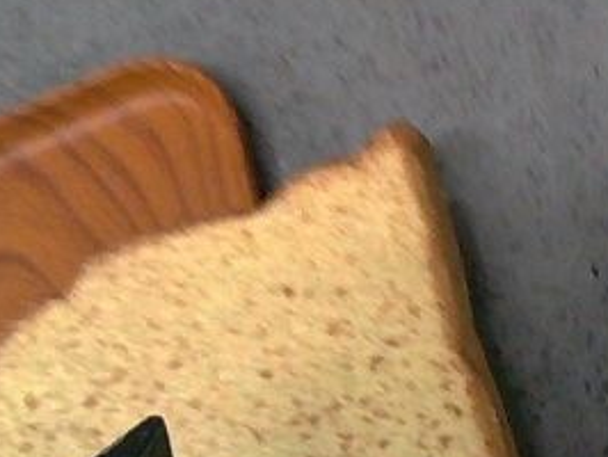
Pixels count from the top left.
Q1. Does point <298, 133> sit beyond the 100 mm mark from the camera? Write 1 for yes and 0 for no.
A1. 1

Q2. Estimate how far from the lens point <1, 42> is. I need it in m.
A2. Approximately 0.327 m.

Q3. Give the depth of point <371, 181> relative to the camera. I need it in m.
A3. Approximately 0.222 m.

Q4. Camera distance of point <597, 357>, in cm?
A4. Approximately 22.1 cm.

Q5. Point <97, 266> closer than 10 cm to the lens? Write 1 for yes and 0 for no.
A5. 0

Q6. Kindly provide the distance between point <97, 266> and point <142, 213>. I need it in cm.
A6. Approximately 3.2 cm.

